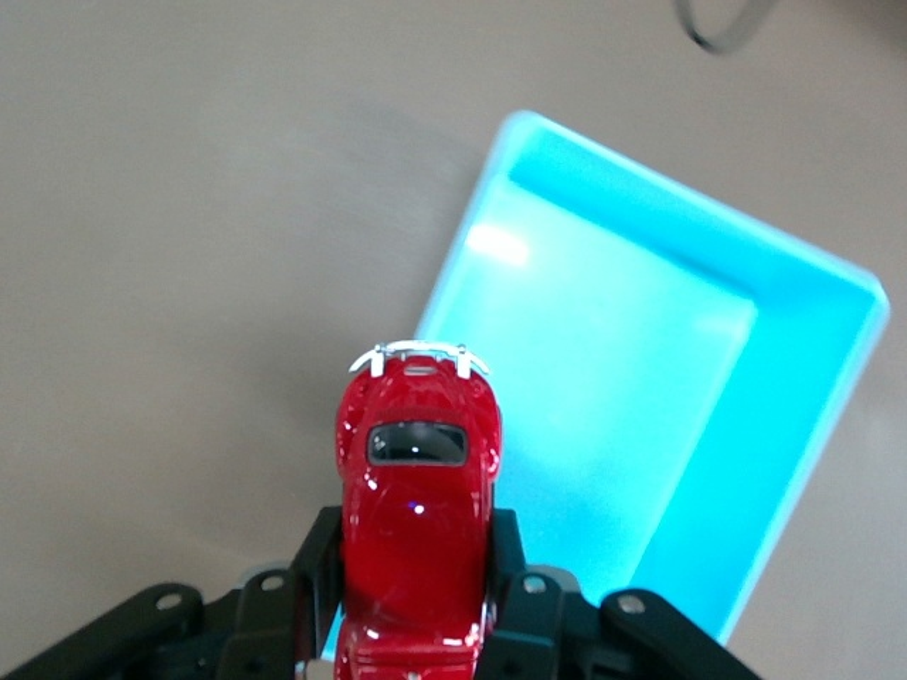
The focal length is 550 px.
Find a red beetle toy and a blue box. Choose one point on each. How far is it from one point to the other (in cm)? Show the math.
Red beetle toy: at (418, 524), depth ≈ 12.5 cm
Blue box: at (795, 466), depth ≈ 32.9 cm
Gap across the image ≈ 21.6 cm
Depth gap = 32.9 − 12.5 = 20.4 cm
Total distance = √(gap across the image² + depth gap²) = √(21.6² + 20.4²) = 29.7 cm
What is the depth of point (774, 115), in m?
0.397
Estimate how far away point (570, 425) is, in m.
0.407
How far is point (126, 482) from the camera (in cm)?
37.9
